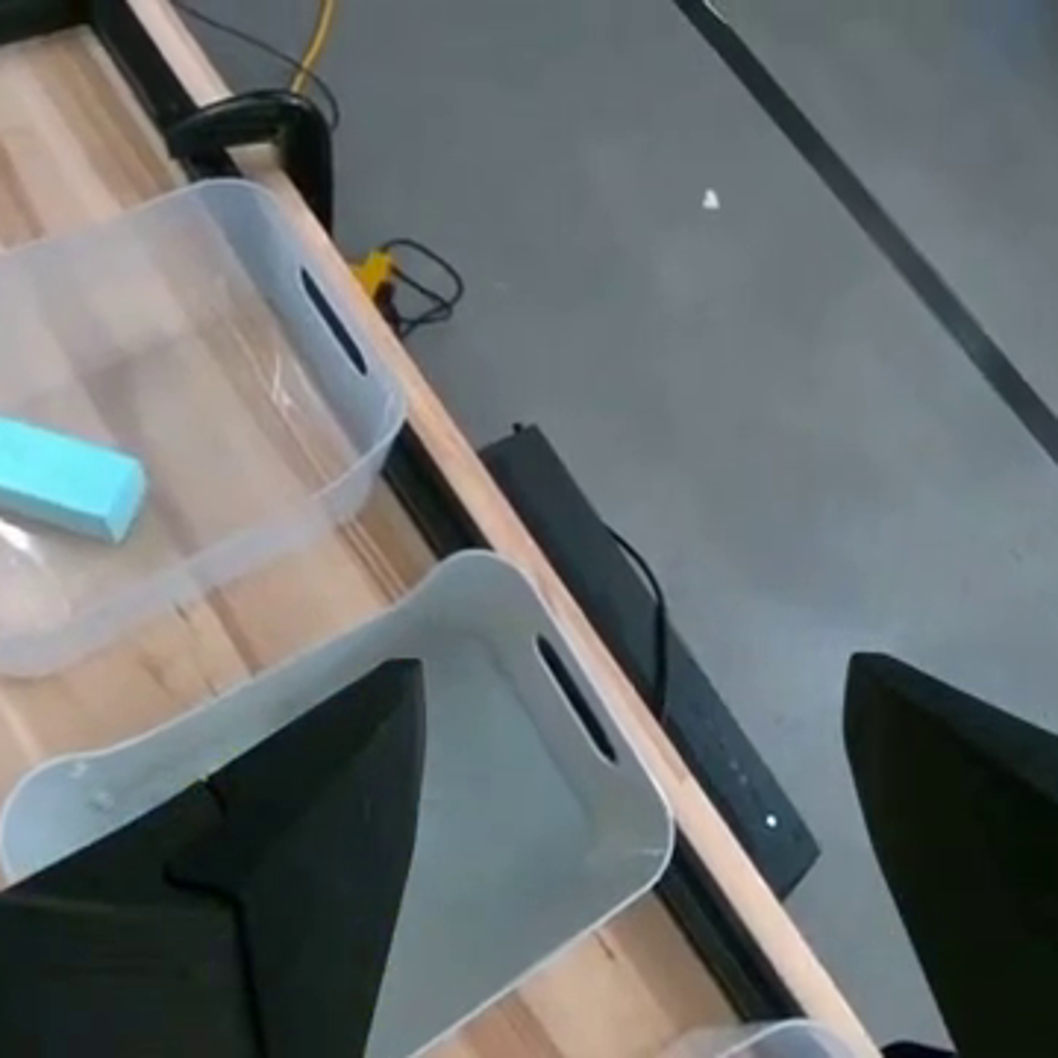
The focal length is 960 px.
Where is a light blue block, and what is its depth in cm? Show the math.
Position in the image: (45, 474)
Opposite edges: (38, 522), (65, 435)
Size in pixels = sqrt((65 - 38)^2 + (522 - 435)^2) = 91 px
Physical size: about 3.8 cm
Depth = focal length * physical size / size in pixels = 960 * 3.8 / 91 = 40.1 cm
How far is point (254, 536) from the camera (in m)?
0.405
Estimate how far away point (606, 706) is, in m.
0.357
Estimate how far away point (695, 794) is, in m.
0.429
